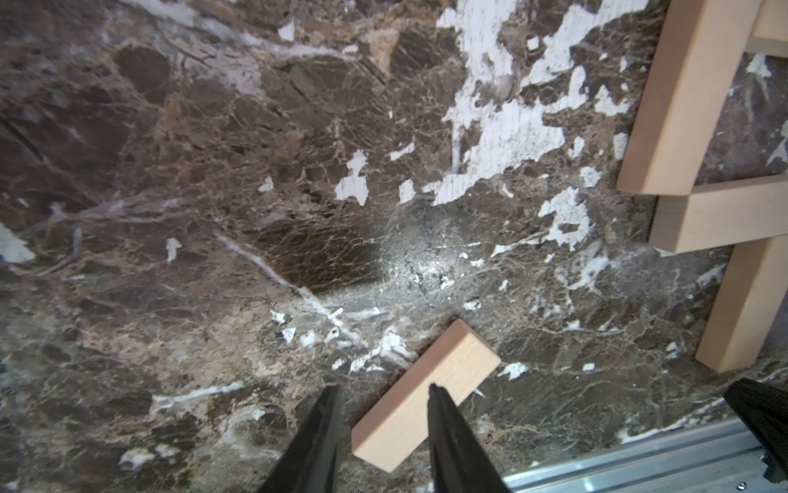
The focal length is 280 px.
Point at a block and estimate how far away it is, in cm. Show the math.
Pixel: (458, 362)
Endpoints: (363, 460), (480, 338)
Size in the image = √((480 − 363)² + (460 − 338)²) = 169 px
Physical size ≈ 9.0 cm
Distance = focal length × physical size / size in the image = 280 × 9.0 / 169 = 14.9 cm
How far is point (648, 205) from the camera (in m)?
0.150
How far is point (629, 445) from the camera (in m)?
0.215
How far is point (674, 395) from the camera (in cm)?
20.6
